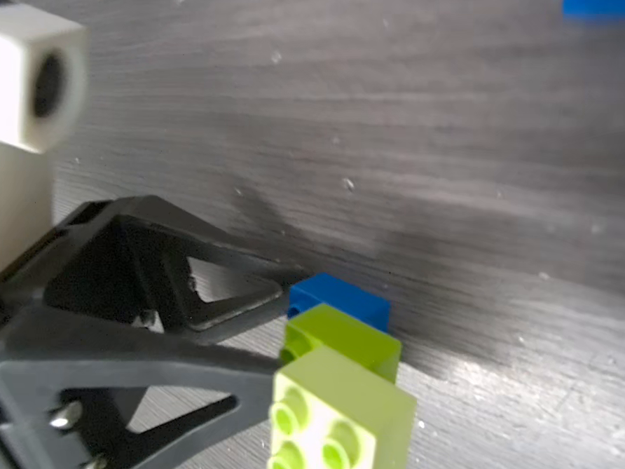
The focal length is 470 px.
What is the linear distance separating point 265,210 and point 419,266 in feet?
0.241

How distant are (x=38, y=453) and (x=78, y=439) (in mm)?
12

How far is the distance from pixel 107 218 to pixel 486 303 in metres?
0.143

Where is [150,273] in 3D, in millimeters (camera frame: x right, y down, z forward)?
(-68, 15, 198)

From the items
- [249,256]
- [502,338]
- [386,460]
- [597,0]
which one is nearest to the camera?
[597,0]

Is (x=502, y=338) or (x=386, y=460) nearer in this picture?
(x=386, y=460)

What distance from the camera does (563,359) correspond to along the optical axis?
12.8 centimetres

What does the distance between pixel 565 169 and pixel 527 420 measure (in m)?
0.070

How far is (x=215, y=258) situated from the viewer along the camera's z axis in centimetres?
18.8

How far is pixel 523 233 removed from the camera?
0.128 metres

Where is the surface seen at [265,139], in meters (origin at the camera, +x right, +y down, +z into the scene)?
(-0.019, -0.035, 0.189)

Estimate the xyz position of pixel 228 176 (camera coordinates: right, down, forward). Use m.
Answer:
(-0.037, -0.024, 0.210)

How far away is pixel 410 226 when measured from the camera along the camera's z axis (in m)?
0.152

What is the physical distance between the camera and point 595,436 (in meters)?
0.126

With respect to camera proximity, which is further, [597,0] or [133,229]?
[133,229]

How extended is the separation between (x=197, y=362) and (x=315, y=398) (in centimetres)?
3.8

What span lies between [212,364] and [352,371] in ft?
0.132

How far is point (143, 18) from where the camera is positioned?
0.231 meters

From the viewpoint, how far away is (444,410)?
158 millimetres

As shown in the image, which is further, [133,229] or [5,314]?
[133,229]

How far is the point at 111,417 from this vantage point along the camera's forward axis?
148 mm

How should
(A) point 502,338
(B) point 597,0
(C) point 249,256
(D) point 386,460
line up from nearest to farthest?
(B) point 597,0 < (D) point 386,460 < (A) point 502,338 < (C) point 249,256

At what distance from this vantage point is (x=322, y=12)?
15.8 centimetres
